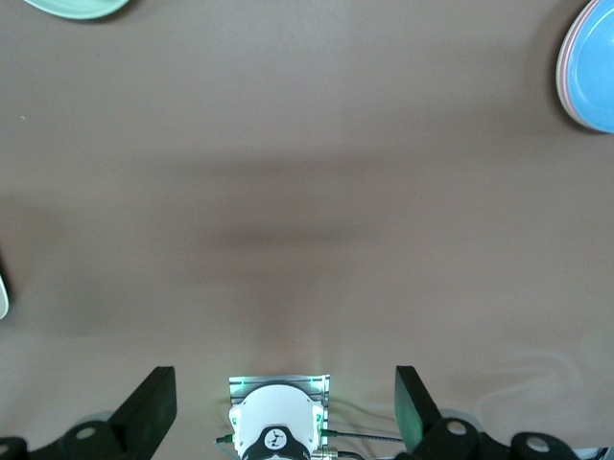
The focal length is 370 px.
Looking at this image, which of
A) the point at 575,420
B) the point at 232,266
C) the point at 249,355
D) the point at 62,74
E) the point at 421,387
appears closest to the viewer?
the point at 421,387

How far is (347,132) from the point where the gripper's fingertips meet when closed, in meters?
0.432

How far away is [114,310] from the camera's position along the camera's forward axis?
0.631 metres

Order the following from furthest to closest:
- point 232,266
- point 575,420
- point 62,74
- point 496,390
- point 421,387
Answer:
point 575,420
point 496,390
point 232,266
point 62,74
point 421,387

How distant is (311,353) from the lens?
700mm

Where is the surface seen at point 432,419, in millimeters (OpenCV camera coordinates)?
(37, 57, 113)

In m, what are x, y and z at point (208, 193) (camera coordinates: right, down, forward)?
(-0.152, -0.062, 0.557)

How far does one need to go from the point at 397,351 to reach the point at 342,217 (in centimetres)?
30.5

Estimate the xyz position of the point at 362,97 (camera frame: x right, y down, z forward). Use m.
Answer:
(0.073, -0.192, 0.518)

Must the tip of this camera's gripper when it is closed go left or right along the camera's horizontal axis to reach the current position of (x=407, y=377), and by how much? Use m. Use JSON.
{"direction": "right", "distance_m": 0.047}

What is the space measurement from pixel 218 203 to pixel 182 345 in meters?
0.286

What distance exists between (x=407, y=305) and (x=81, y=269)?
0.554 metres

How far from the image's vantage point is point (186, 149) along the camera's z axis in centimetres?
53.0

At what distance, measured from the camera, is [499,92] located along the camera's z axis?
52.9 centimetres

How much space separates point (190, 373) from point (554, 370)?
0.736 meters

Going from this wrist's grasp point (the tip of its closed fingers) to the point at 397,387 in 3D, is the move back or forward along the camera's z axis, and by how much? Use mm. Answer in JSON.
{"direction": "back", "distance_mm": 19}

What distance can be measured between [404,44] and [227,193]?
1.056 ft

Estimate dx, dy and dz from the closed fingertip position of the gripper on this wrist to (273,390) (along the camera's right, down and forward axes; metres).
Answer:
(-0.058, 0.236, 0.542)

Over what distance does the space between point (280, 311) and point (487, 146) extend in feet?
1.413

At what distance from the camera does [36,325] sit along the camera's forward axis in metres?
0.632

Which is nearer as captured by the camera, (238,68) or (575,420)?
(238,68)

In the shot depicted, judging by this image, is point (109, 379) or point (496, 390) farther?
point (496, 390)

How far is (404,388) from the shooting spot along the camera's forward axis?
0.132m

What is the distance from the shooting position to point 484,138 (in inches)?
21.83

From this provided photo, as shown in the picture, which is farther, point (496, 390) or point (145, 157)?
point (496, 390)

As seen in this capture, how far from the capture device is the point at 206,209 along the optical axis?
0.567 metres

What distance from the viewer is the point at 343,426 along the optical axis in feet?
2.597
